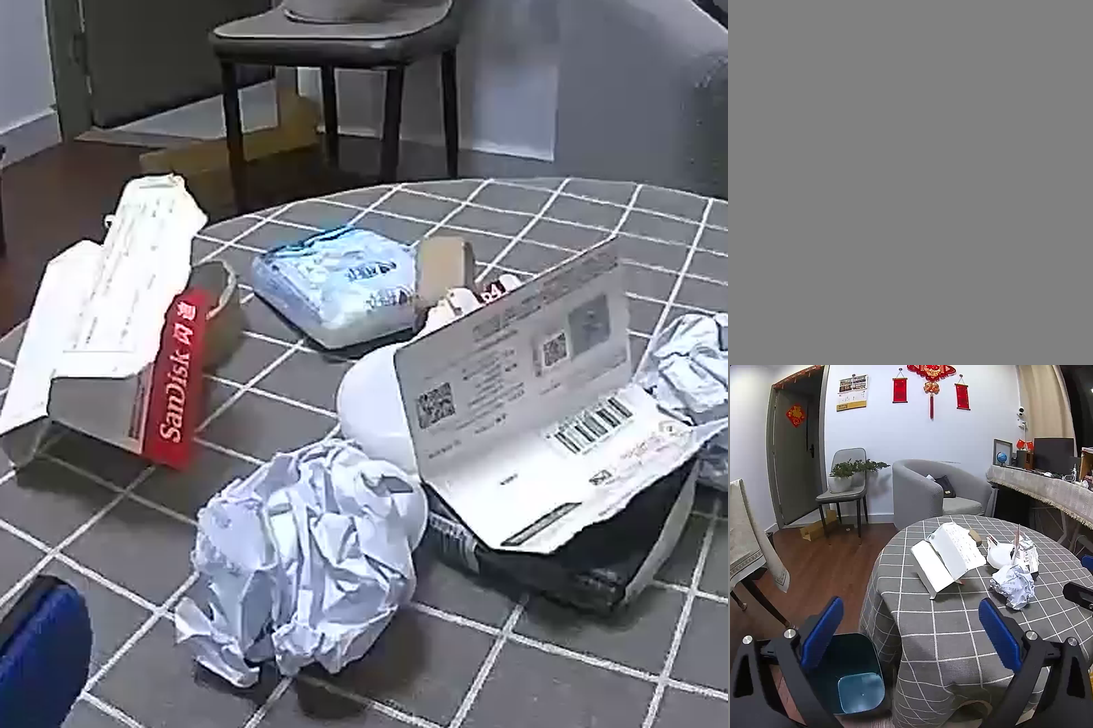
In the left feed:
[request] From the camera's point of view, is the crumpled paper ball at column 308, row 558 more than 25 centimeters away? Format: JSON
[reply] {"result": false}
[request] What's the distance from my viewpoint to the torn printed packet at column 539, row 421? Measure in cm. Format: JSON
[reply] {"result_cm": 23.3}
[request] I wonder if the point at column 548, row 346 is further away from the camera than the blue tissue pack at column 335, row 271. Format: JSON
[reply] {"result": false}
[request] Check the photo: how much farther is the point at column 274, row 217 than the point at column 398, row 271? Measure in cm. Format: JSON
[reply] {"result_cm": 10.9}
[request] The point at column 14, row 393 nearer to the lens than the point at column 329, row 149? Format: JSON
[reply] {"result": true}
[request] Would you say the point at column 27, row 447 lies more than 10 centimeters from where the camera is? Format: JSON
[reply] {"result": true}
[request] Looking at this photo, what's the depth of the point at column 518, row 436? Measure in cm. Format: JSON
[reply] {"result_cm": 23.1}
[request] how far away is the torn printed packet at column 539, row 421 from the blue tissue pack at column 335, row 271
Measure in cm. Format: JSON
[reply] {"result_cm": 12.0}
